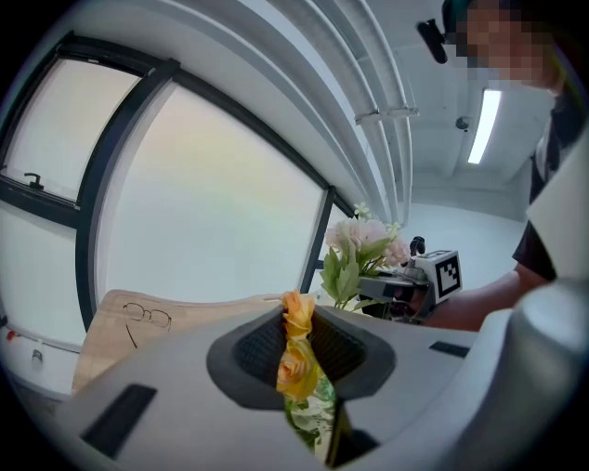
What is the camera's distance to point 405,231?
237.0 cm

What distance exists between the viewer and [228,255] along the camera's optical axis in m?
0.881

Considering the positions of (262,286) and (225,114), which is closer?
(225,114)

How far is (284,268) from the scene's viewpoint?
50.32 inches

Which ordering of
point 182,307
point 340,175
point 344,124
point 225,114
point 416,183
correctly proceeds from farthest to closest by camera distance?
1. point 416,183
2. point 340,175
3. point 344,124
4. point 225,114
5. point 182,307

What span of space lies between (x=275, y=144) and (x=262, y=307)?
1075 mm

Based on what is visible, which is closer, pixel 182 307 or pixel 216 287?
pixel 182 307

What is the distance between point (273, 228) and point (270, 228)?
0.028m

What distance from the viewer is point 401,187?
8.294 feet

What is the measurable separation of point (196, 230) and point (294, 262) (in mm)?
912

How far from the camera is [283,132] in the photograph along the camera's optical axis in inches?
34.08

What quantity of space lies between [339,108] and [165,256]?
143.5 cm

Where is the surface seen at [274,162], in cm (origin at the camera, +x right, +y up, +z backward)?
(-15.6, 57.4, -101.4)

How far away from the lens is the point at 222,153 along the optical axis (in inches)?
29.05

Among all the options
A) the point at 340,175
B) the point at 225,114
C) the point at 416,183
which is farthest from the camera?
the point at 416,183

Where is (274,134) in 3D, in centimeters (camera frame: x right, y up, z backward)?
(-14.5, 73.8, -88.5)

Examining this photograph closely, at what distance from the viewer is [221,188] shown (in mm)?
781

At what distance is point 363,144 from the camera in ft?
3.462

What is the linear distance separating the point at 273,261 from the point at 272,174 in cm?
71.2

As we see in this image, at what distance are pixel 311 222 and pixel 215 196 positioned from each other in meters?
0.949

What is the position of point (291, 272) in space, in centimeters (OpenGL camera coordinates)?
(-3.2, -36.7, -135.2)

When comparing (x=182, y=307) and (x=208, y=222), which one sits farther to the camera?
(x=208, y=222)

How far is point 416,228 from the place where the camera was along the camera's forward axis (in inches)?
88.38
